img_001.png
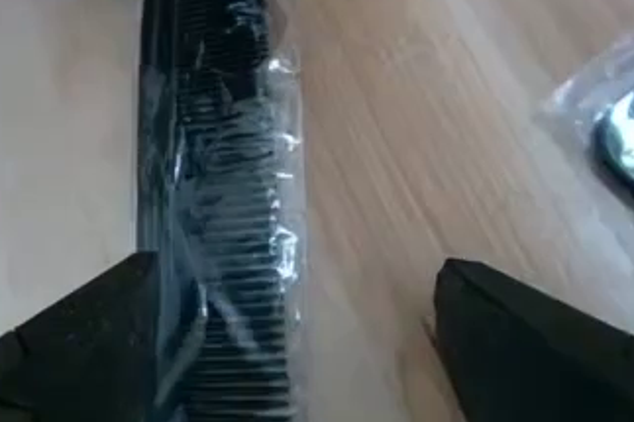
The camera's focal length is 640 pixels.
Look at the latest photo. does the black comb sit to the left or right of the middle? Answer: left
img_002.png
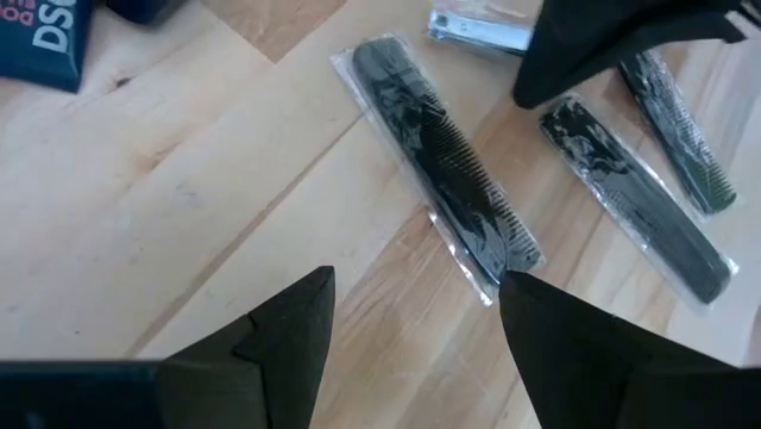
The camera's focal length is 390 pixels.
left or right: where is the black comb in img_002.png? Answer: right
